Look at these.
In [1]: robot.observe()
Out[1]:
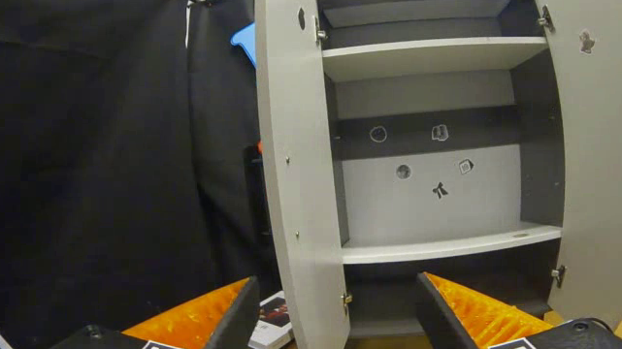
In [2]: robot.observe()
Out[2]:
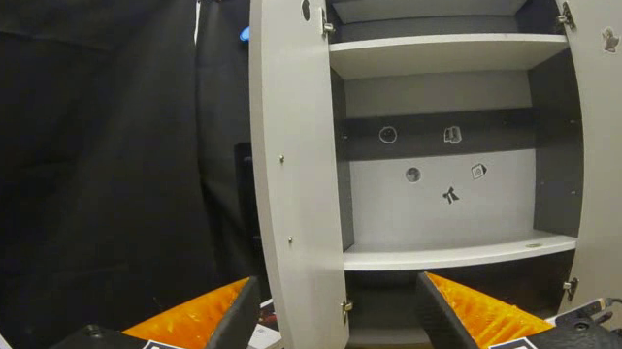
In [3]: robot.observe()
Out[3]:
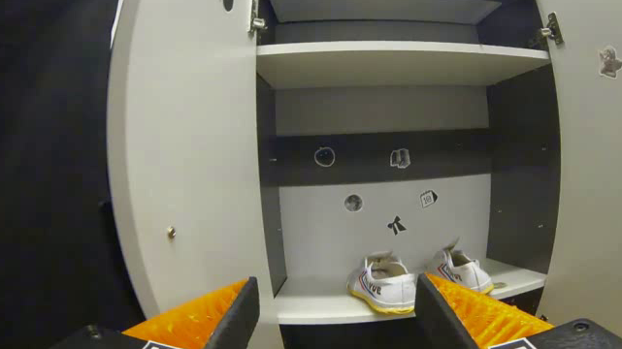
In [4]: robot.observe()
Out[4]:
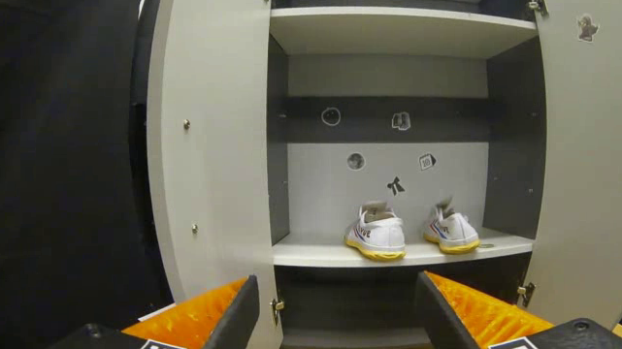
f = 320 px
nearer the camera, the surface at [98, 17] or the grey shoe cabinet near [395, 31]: the grey shoe cabinet near [395, 31]
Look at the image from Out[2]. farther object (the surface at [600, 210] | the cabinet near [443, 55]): the cabinet near [443, 55]
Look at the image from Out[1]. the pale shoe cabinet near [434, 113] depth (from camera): 73 centimeters
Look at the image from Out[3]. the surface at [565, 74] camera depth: 32 centimeters
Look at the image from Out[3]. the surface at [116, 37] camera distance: 13 centimeters
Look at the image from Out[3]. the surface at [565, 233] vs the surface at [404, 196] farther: the surface at [404, 196]
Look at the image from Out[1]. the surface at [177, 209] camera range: 101 centimeters
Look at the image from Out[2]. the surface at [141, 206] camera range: 87 centimeters
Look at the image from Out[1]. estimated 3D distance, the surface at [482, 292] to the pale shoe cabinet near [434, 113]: 53 centimeters
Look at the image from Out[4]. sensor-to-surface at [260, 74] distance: 41 centimeters
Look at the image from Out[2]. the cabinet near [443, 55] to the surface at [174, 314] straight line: 63 centimeters
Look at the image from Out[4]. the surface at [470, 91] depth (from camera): 64 centimeters
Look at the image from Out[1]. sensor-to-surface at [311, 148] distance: 44 centimeters
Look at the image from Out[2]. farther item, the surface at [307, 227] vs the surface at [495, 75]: the surface at [495, 75]
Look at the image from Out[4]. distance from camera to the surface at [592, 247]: 28 centimeters
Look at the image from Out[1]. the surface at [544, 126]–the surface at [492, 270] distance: 46 centimeters
